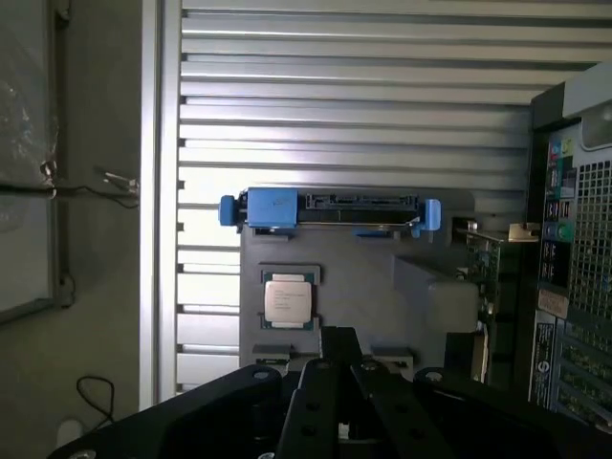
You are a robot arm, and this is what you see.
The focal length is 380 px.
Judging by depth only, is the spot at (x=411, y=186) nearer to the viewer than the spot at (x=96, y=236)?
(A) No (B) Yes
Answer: (B)
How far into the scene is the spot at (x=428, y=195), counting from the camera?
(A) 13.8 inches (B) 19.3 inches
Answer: (A)
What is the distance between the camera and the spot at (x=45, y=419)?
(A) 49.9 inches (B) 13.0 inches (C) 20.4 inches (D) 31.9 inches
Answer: (A)
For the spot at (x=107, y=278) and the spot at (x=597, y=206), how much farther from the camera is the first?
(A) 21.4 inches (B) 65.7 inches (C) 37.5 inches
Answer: (C)
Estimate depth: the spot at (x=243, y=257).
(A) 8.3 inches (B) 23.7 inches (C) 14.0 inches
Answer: (C)
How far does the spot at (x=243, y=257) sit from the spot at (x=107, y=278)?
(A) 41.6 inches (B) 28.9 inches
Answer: (A)
